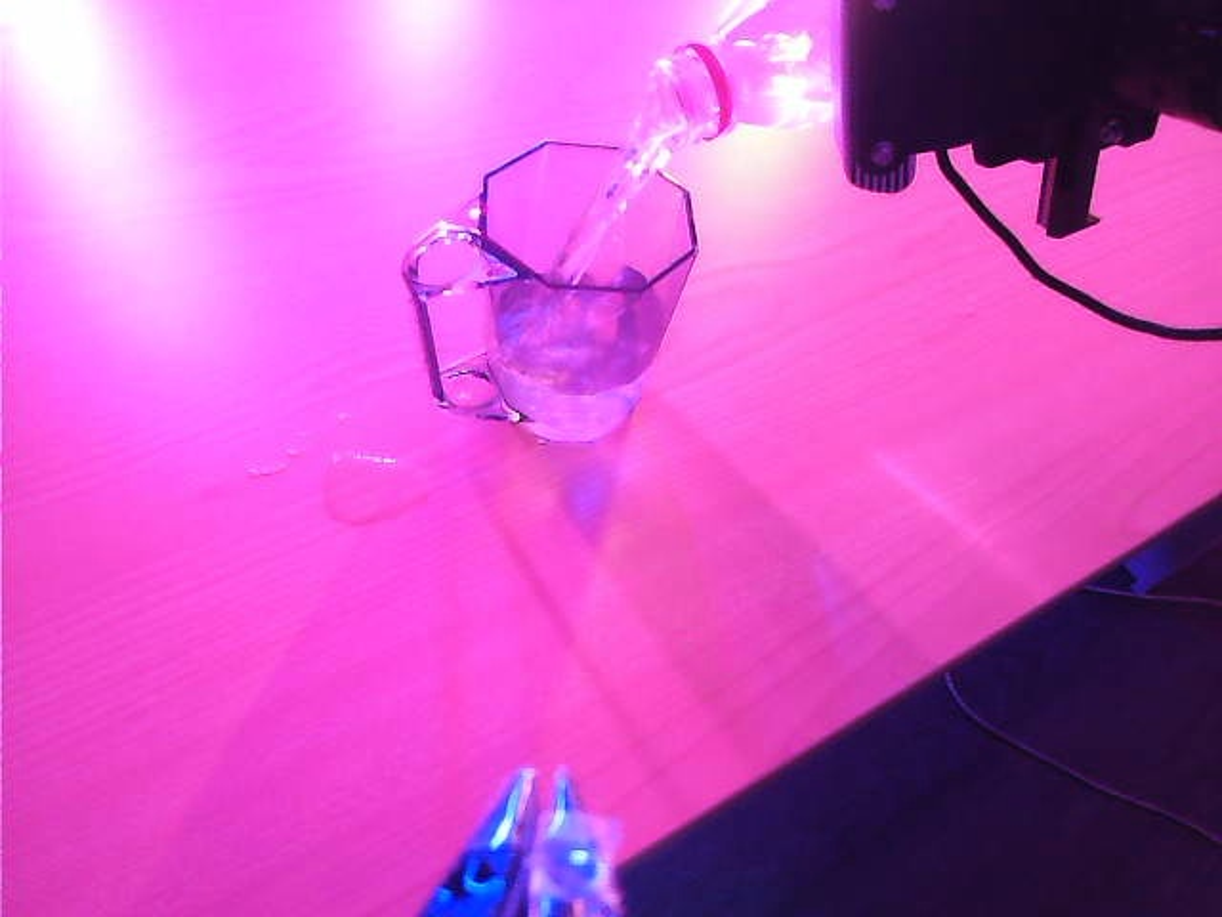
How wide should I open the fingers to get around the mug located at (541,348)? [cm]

9.4 centimeters

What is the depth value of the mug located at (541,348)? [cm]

32.1 centimeters

